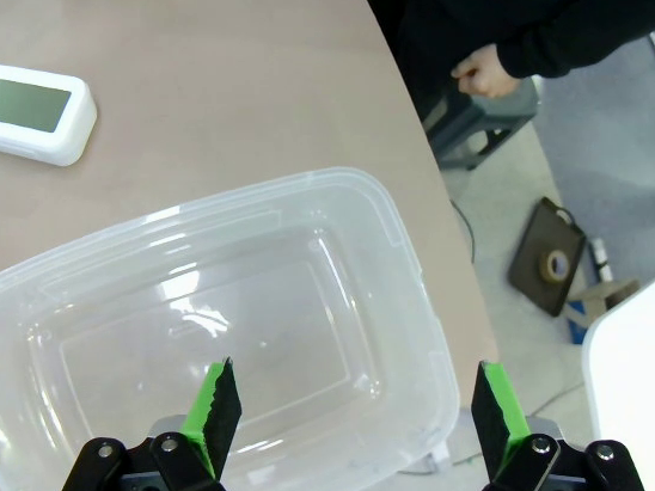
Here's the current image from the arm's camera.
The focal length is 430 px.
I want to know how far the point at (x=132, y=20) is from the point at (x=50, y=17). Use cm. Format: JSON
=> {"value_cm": 10.0}
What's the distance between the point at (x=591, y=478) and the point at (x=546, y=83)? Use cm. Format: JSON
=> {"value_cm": 201.8}
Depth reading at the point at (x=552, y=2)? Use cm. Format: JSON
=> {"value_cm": 43.0}
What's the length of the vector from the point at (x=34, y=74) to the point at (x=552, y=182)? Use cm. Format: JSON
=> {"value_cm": 172.1}
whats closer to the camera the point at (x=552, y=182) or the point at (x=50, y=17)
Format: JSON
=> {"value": "point at (x=50, y=17)"}
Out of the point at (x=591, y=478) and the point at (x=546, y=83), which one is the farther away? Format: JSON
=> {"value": "point at (x=546, y=83)"}
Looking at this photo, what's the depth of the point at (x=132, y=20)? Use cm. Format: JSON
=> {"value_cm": 37.1}
